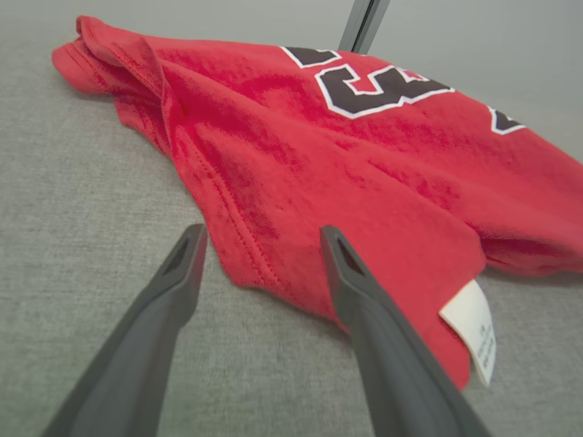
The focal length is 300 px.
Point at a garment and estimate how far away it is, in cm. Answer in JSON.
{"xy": [311, 137], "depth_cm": 14.5}
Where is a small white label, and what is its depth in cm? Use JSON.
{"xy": [464, 312], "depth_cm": 11.8}
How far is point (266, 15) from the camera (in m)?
0.553
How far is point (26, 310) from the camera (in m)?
0.103
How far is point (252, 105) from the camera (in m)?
0.152
